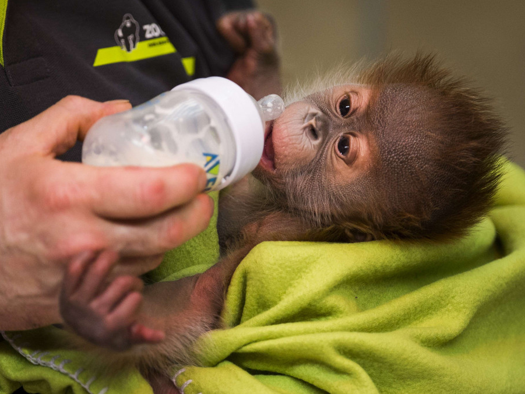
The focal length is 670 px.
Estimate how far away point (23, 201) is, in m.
0.397
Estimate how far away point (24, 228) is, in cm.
40.0
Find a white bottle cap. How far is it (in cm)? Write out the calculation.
Position in the image: (235, 119)
Endpoints: (214, 76), (256, 166)
Apparent span = √((256 - 214)² + (166 - 76)²) = 99 px
Physical span ≈ 6.4 cm
Distance from the camera = focal length · physical span / apparent span = 670 · 6.4 / 99 = 43.3 cm
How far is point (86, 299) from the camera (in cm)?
39.8
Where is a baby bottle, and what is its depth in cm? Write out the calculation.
Position in the image: (188, 132)
Endpoints: (83, 144), (280, 113)
Apparent span = √((280 - 83)² + (144 - 113)²) = 199 px
Physical span ≈ 12.7 cm
Distance from the camera = focal length · physical span / apparent span = 670 · 12.7 / 199 = 42.8 cm
